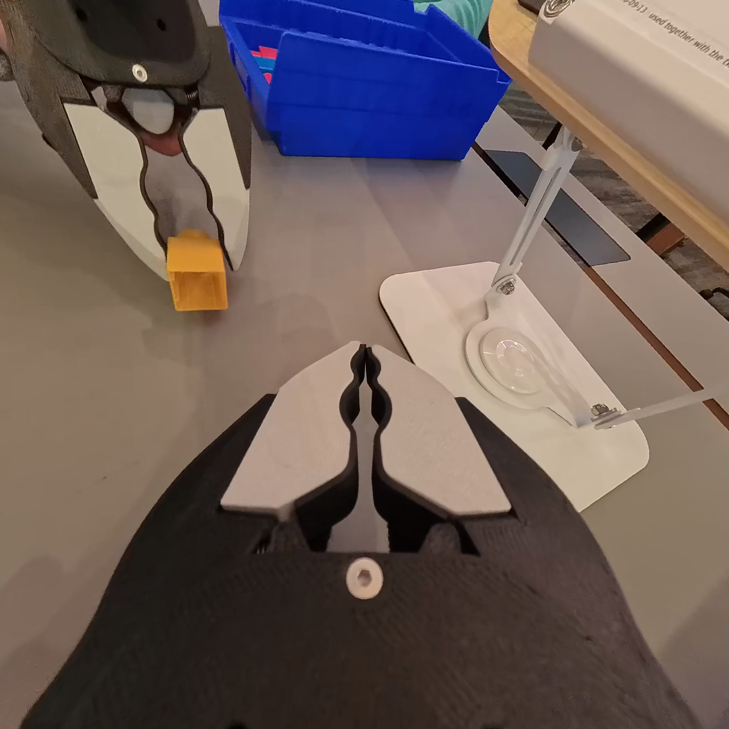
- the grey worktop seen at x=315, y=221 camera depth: 11.7 in.
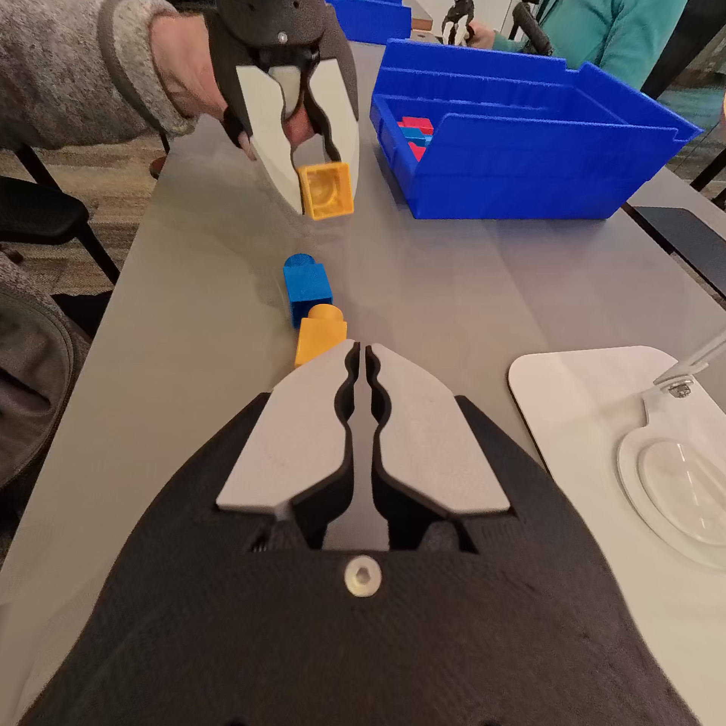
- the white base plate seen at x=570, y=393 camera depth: 9.2 in.
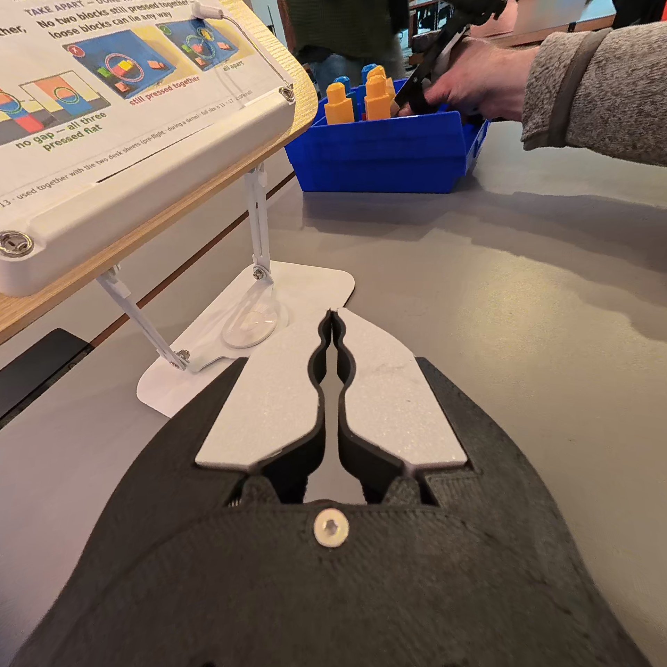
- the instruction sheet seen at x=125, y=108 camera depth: 6.4 in.
